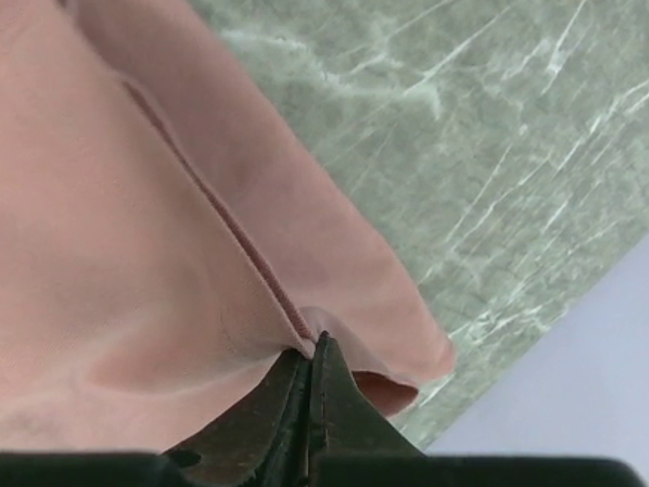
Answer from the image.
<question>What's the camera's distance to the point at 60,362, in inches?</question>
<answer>Along the camera's viewing axis, the point at 60,362 is 7.4 inches out.</answer>
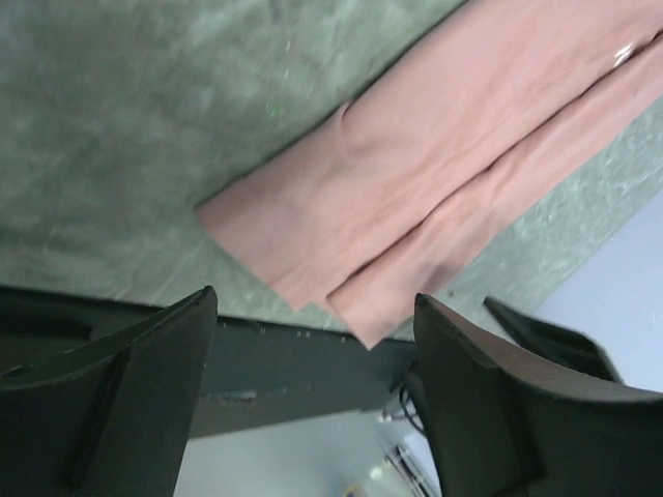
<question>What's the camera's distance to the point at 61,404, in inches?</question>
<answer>Along the camera's viewing axis, the point at 61,404 is 2.5 inches out.</answer>
